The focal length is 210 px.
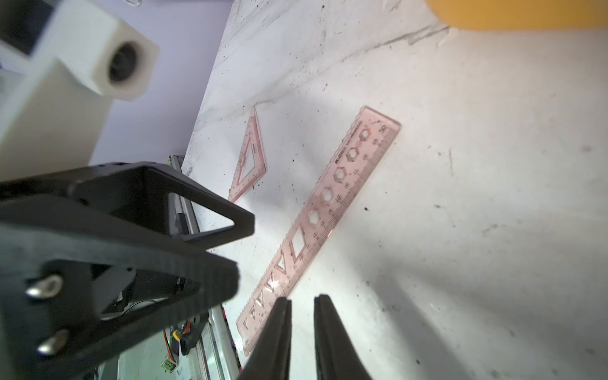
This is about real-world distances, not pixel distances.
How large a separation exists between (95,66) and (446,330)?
0.605 ft

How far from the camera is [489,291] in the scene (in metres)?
0.083

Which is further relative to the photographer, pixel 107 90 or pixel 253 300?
pixel 253 300

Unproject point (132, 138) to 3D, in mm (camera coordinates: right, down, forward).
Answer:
(-374, -100, 474)

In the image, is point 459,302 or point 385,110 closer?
point 459,302

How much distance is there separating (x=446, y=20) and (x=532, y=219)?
9.2 centimetres

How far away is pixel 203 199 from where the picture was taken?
5.90 inches

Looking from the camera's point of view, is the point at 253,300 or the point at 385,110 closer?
the point at 385,110

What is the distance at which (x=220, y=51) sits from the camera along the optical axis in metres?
0.384

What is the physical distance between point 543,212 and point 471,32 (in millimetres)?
81

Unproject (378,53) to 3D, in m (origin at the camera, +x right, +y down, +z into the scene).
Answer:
(0.050, -0.080, 0.137)

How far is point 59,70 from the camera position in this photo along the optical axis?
0.091 metres

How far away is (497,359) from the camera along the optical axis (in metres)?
0.078

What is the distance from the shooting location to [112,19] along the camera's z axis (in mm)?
93

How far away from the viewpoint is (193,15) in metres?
0.422

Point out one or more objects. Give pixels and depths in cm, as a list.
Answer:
- triangular set square (250, 158): 23.7 cm

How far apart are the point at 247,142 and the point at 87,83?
15.5cm

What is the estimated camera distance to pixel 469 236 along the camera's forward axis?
8.9 centimetres
